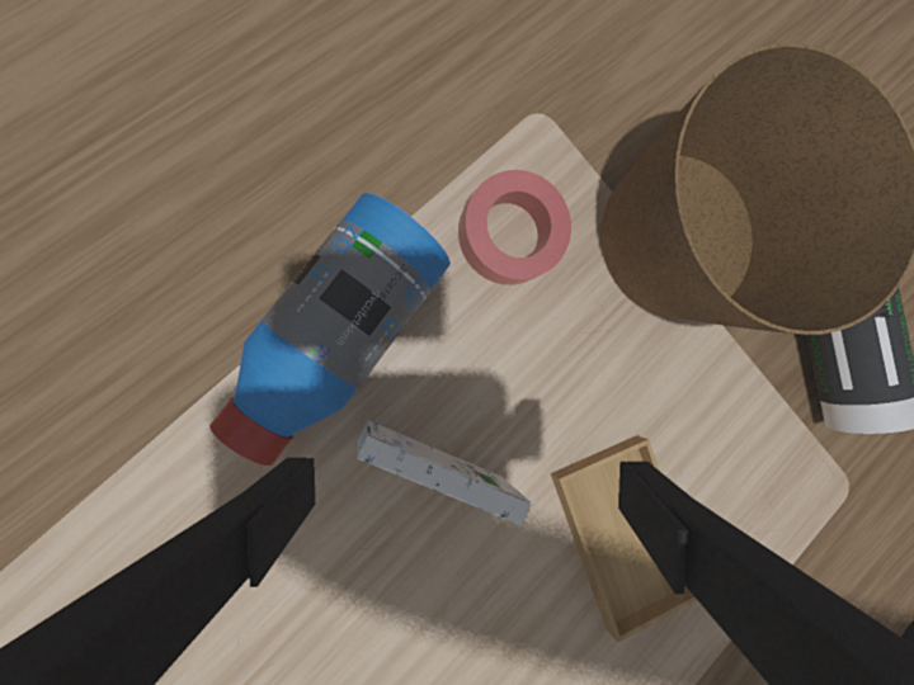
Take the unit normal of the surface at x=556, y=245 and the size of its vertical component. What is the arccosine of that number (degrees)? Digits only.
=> 0
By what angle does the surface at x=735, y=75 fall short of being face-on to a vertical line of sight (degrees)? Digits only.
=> 83
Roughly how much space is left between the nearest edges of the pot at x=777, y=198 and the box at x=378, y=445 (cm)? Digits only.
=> 10.7
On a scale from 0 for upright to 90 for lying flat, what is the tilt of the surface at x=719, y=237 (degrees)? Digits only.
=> 90
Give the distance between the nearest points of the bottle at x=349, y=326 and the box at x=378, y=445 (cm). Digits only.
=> 1.3
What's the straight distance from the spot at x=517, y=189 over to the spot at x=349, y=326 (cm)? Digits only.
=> 10.7
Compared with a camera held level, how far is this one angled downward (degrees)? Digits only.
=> 79
